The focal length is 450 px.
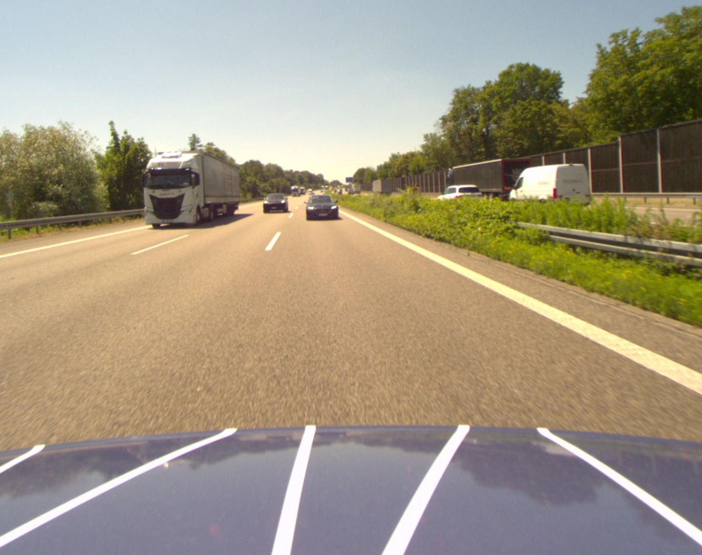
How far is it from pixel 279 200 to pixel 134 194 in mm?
12965

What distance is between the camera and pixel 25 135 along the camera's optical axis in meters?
26.6

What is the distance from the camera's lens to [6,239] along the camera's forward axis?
1775 centimetres

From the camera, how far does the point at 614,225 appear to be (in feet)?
27.5

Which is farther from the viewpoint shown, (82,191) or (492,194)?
(82,191)

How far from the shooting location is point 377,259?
36.6 ft

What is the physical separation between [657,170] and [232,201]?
1231 inches

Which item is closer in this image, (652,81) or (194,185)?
(194,185)

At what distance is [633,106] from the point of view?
125 ft

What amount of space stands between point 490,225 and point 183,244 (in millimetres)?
9946

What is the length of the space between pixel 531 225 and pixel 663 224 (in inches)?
116

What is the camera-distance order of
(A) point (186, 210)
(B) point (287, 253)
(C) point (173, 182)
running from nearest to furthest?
(B) point (287, 253) < (A) point (186, 210) < (C) point (173, 182)

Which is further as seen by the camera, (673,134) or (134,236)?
(673,134)

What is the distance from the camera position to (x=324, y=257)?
11.6 metres

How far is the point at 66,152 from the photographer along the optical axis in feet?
87.7

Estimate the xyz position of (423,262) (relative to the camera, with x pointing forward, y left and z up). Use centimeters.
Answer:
(1045, -154, 40)

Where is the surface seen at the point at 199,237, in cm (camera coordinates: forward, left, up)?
(1744, 608, 158)

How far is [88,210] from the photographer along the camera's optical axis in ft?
94.2

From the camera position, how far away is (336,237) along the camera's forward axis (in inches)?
656

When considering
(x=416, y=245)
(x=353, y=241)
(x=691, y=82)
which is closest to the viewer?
(x=416, y=245)

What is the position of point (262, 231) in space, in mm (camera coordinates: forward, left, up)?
(19386, 3988, 2010)

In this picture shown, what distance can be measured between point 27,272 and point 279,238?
8.20m

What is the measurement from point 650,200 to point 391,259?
32.7 metres
